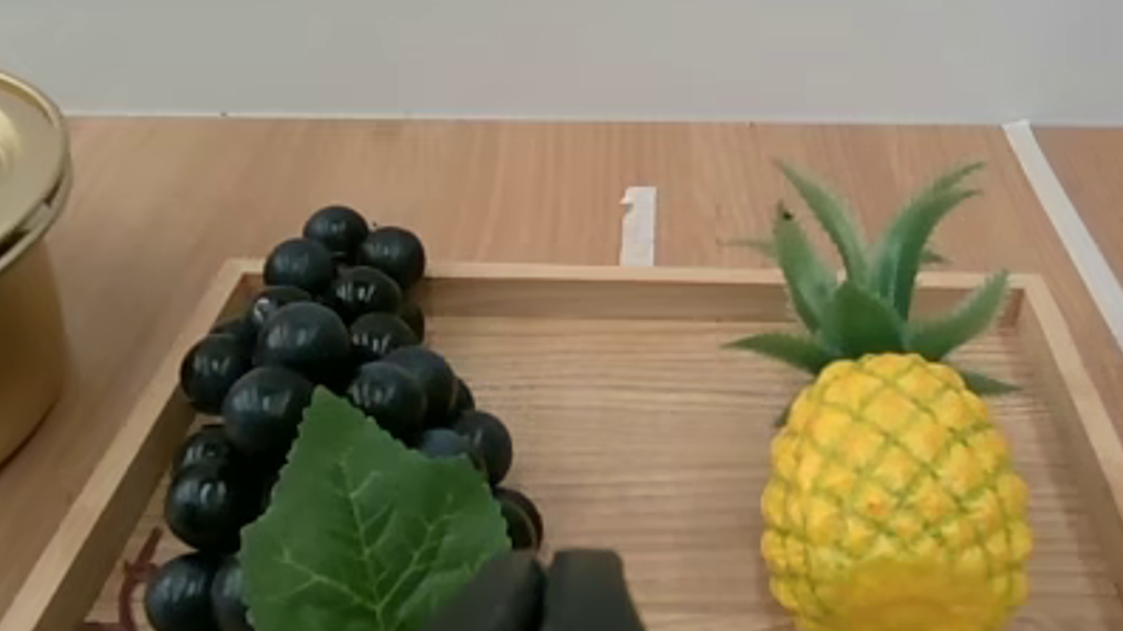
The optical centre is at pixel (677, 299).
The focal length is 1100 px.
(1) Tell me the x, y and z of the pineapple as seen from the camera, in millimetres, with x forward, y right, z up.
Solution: 216, 43, -41
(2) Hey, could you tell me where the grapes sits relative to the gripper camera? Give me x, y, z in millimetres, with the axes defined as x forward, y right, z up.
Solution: 250, -82, -14
